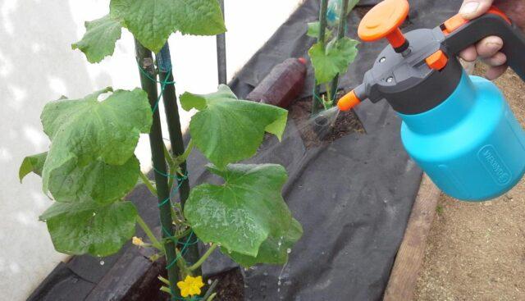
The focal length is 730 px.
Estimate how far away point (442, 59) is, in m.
1.204
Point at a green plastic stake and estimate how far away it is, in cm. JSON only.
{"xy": [175, 136], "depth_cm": 125.1}
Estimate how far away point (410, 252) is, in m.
1.845
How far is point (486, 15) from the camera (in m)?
1.213
